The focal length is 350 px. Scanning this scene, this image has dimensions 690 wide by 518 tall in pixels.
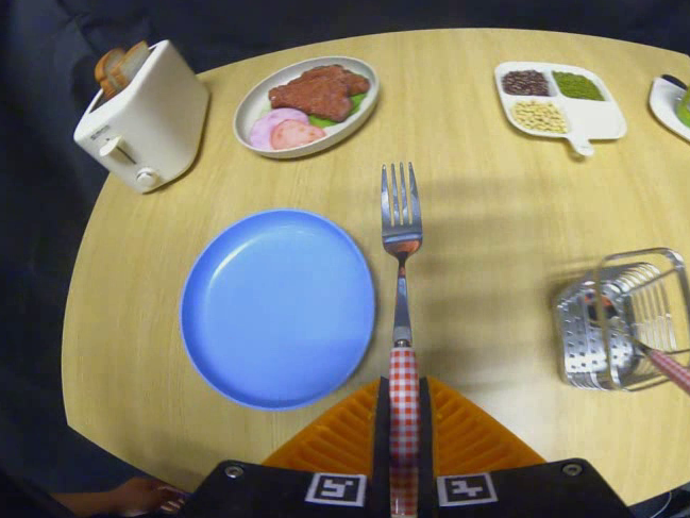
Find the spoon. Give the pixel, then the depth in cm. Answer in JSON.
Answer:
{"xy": [680, 379], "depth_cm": 11.1}

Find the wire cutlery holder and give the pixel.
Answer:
(629, 320)

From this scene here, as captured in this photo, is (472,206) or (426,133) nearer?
(472,206)

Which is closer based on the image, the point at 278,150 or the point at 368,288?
the point at 368,288

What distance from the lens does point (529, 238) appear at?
0.289 m

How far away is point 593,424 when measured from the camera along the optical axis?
20.8 cm

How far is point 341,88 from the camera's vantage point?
1.290ft

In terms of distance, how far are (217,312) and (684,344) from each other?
18.31 inches

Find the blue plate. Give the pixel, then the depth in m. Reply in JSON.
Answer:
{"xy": [279, 306], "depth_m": 0.328}

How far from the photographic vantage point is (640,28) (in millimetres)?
336

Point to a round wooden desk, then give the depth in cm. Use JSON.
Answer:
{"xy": [484, 198], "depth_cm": 31.7}

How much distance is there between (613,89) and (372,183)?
0.381m

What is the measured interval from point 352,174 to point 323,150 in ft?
0.201

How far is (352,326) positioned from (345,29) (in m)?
0.650

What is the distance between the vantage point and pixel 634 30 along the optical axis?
0.350 metres

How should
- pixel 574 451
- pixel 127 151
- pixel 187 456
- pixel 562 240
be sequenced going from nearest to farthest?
pixel 574 451
pixel 562 240
pixel 187 456
pixel 127 151

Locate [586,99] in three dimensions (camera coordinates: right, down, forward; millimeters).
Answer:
(289, -228, 310)

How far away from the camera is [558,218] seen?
286mm

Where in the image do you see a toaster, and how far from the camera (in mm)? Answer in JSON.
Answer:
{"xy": [144, 118], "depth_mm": 340}

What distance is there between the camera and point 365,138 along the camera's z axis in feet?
1.277

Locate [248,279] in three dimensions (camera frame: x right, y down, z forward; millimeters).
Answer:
(-100, 24, 347)

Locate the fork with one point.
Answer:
[401,272]

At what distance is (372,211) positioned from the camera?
0.347m
